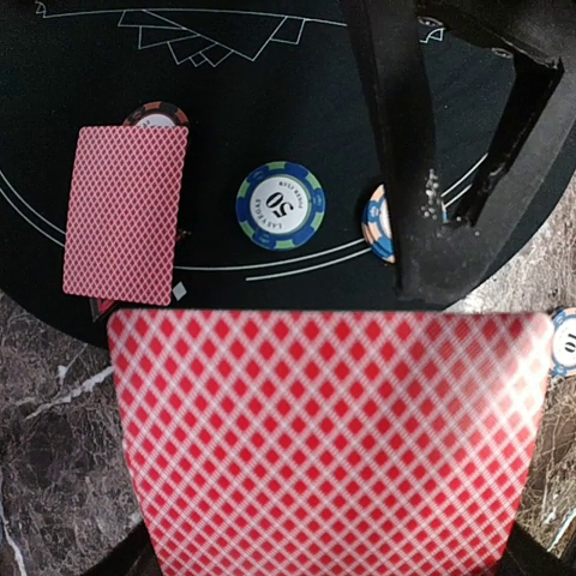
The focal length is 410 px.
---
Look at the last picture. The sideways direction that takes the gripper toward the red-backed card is left.
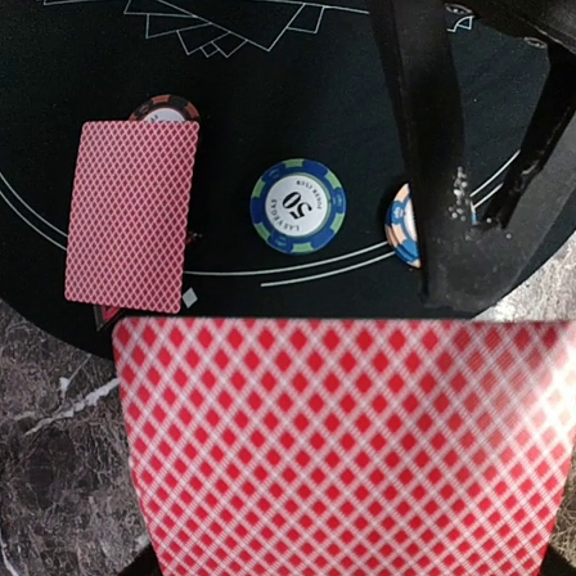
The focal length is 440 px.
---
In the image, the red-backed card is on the left.
